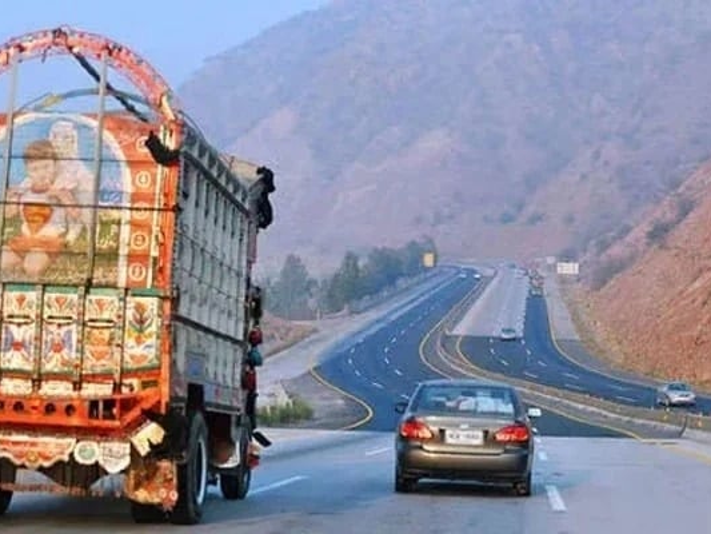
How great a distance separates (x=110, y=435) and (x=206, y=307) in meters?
2.02

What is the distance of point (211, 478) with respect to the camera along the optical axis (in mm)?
16501

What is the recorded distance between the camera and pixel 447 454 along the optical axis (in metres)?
18.4

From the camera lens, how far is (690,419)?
49.9 meters

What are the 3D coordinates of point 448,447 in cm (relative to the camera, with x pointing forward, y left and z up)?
(1837, -115, -222)

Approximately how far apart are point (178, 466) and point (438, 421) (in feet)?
18.8

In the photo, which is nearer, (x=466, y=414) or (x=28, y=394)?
(x=28, y=394)

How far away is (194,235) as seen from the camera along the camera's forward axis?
13802 mm

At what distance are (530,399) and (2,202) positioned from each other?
63.4 m

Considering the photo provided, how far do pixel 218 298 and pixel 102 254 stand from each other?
2180 millimetres

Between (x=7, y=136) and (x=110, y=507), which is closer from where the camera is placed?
(x=7, y=136)

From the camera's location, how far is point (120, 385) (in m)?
12.8

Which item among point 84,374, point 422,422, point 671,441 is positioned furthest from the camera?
point 671,441

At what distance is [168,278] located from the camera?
12.8 metres

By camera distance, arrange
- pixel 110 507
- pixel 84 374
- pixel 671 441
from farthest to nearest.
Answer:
pixel 671 441 → pixel 110 507 → pixel 84 374

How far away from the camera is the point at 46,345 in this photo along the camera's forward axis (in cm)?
1293

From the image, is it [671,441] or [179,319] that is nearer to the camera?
[179,319]

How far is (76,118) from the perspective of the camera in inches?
526

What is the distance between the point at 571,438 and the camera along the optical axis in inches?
1796

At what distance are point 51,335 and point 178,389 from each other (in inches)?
46.5

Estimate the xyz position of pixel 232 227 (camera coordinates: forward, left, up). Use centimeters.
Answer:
(1570, 129, 41)

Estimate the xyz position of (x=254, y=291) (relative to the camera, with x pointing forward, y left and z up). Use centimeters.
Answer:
(1790, 121, -29)

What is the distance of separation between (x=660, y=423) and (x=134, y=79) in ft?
141
